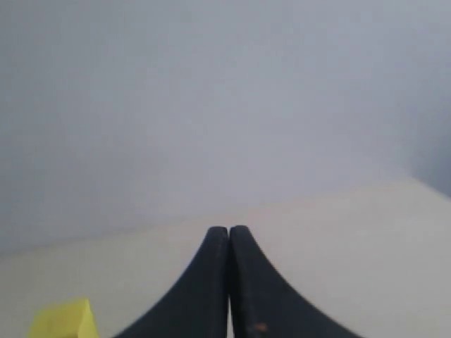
- required lateral move for the yellow cube: left
- depth reading for the yellow cube: 39.8 centimeters
